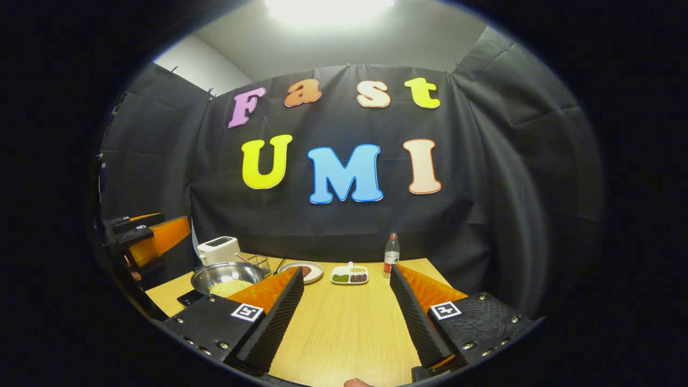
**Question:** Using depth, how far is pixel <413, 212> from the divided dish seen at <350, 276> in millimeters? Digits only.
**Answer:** 447

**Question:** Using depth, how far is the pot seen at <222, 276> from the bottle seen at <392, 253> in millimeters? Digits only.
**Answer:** 677

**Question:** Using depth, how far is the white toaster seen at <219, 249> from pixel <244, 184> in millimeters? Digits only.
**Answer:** 456

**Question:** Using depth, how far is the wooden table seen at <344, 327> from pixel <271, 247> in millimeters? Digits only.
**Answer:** 678

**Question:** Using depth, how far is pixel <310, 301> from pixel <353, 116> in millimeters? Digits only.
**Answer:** 978

